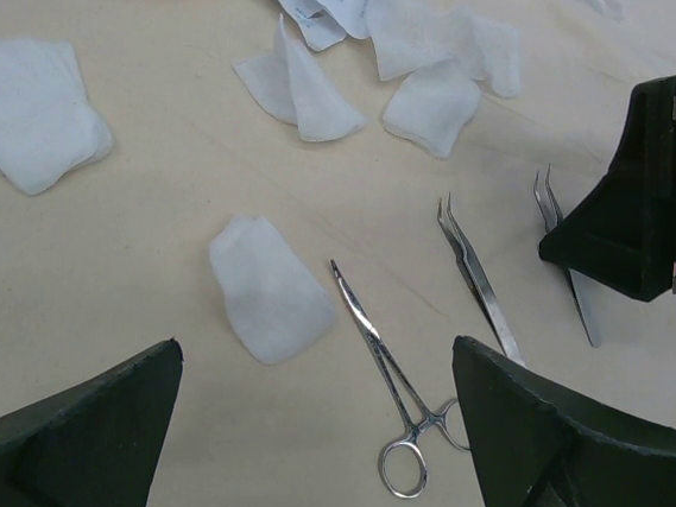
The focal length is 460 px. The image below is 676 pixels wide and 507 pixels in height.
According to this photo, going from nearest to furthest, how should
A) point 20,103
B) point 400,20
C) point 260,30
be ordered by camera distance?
1. point 20,103
2. point 260,30
3. point 400,20

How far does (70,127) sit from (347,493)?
0.711 feet

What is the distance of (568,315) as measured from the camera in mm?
284

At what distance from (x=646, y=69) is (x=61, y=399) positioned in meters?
0.451

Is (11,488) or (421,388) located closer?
(11,488)

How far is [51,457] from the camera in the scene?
0.260ft

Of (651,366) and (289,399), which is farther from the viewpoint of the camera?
(651,366)

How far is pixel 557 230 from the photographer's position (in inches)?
10.63

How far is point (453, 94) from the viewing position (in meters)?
0.297

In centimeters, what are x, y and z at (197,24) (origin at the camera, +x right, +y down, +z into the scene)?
(-7.9, -12.9, 26.3)

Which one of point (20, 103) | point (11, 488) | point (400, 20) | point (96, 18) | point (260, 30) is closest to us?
point (11, 488)

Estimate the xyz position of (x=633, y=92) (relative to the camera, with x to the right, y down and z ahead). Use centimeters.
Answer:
(12.9, -7.0, 20.0)

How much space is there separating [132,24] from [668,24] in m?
0.429

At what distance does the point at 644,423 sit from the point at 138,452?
11.1 cm

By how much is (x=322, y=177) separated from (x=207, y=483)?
163mm

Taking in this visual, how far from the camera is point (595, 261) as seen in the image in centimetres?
25.2

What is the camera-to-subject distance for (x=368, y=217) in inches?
10.28

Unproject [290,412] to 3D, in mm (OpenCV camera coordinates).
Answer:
(-23, 76, 219)

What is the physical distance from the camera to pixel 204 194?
0.237 m

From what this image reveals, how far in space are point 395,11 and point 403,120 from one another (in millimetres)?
73

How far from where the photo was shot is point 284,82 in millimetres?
263

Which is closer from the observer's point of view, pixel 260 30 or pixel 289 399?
pixel 289 399

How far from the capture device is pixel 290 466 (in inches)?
8.37
